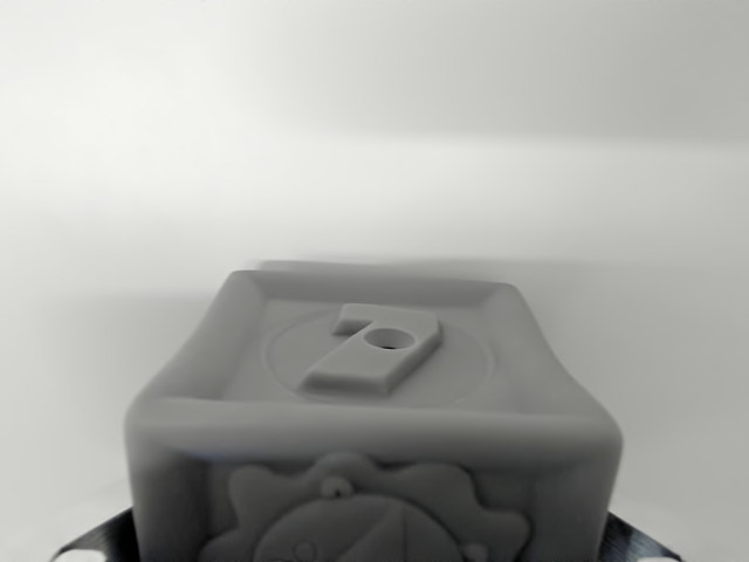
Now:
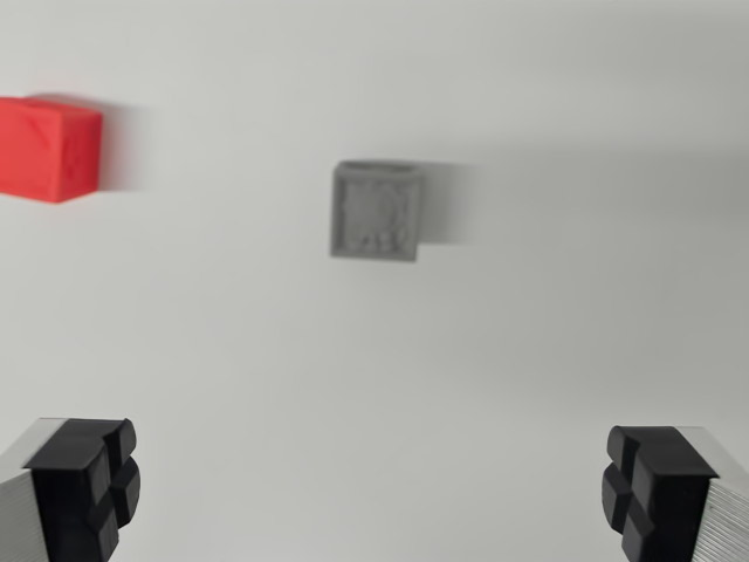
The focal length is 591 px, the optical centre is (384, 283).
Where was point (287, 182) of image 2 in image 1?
[65, 326]
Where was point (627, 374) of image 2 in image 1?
out of view
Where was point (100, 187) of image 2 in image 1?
out of view
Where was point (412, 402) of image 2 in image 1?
out of view
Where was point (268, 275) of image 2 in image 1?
out of view
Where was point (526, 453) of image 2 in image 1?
out of view
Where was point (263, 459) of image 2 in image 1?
out of view
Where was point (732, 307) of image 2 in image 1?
out of view
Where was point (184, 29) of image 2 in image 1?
out of view
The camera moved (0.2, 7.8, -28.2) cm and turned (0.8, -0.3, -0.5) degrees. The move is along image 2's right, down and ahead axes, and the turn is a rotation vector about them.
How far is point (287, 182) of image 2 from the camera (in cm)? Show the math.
Match in image 1: (65, 326)
Lens distortion: small
Without the rotation = (65, 326) rotated by (-0.8, 0.3, 0.5) degrees = (68, 331)
Disparity in x = 68 - 287 = -219 px
Pixels from centre = 68 - 384 = -316 px
Depth = (focal length · move right - pixels from centre · move ahead) / disparity = (591 · 0.2 - (-316) · (-28.2)) / (-219) = (118.2 - 8911.2) / (-219) = -8793 / (-219) = 40.2 cm
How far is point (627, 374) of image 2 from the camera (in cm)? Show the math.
Match in image 1: out of view, so can't triangulate
Depth ≈ 43.9 cm
